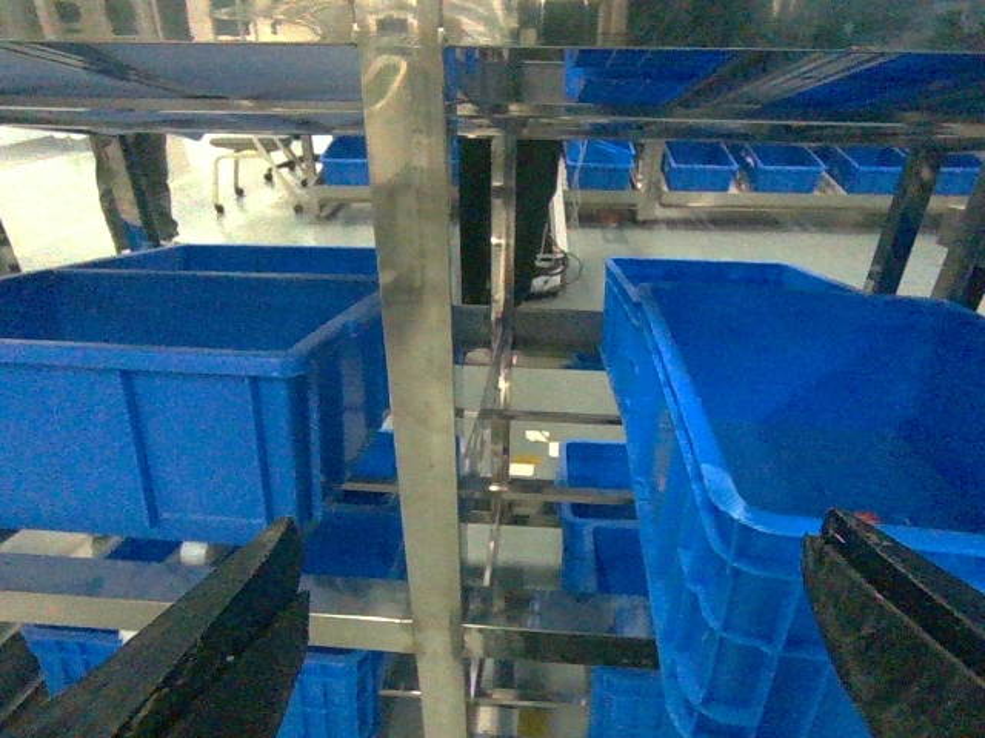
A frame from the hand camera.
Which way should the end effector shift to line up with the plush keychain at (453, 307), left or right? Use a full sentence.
This image doesn't seem to have a plush keychain in it.
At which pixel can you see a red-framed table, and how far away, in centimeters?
I don't see a red-framed table.
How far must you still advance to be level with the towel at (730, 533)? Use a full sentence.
I don't see the towel anywhere in the frame.
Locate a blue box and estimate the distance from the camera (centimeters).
(693, 446), 34.8 cm
